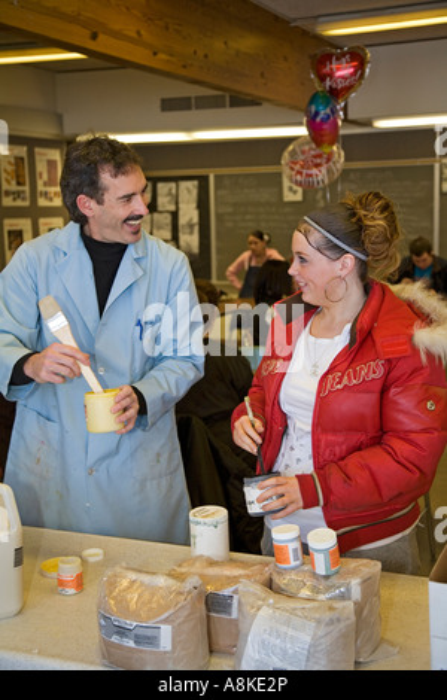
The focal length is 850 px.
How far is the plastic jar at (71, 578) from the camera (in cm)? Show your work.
Endpoints: (70, 556), (70, 595)
Actual size ~ 8.4 cm
Apparent size = 595 - 556 = 39 px
Distance = focal length * actual size / apparent size = 850 * 8.4 / 39 = 183.1 cm
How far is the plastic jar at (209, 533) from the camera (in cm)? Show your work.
Endpoints: (213, 505), (213, 559)
Actual size ~ 11.2 cm
Apparent size = 559 - 505 = 54 px
Distance = focal length * actual size / apparent size = 850 * 11.2 / 54 = 176.3 cm
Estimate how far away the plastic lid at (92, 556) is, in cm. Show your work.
Endpoints: (81, 555), (104, 554)
Actual size ~ 5.5 cm
Apparent size = sqrt((104 - 81)**2 + (555 - 554)**2) = 23 px
Distance = focal length * actual size / apparent size = 850 * 5.5 / 23 = 203.3 cm
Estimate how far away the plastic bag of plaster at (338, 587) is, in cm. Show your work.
Endpoints: (271, 587), (380, 587)
Actual size ~ 19.1 cm
Apparent size = 380 - 271 = 109 px
Distance = focal length * actual size / apparent size = 850 * 19.1 / 109 = 148.9 cm
